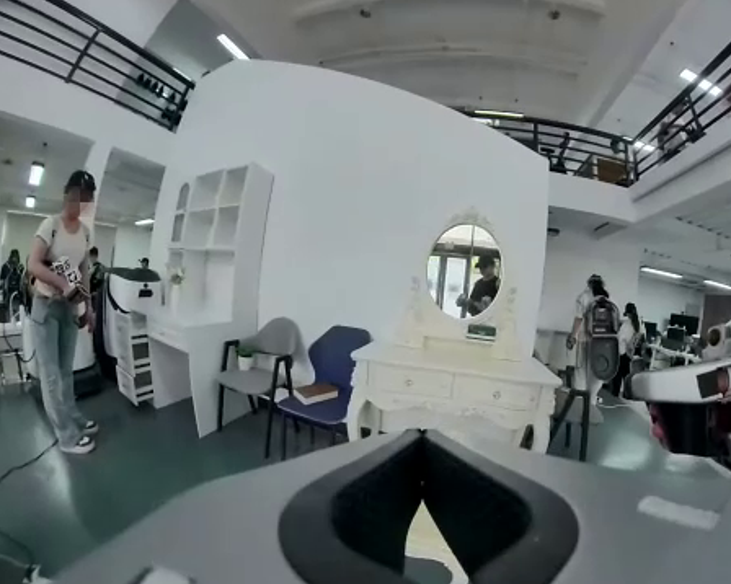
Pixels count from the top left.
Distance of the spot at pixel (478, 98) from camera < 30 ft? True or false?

true

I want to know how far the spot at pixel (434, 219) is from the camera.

about 4.6 ft

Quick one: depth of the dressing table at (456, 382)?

about 3.2 ft

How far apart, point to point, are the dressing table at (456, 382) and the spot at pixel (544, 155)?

about 11.3 ft

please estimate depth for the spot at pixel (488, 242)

about 4.3 ft

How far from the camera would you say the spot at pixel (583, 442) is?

about 3.0 ft

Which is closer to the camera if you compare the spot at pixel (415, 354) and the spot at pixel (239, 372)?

the spot at pixel (415, 354)

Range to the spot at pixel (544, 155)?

about 8.5 ft

